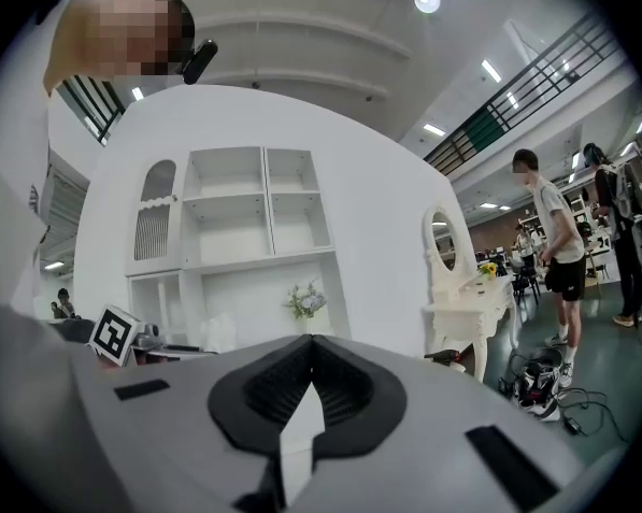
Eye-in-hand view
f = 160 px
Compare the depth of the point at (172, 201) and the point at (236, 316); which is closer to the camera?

The point at (172, 201) is nearer.

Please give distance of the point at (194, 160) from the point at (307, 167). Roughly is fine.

67cm or so.

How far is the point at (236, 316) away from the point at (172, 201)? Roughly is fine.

Just about 67cm.

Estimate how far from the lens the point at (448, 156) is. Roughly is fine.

286cm from the camera.

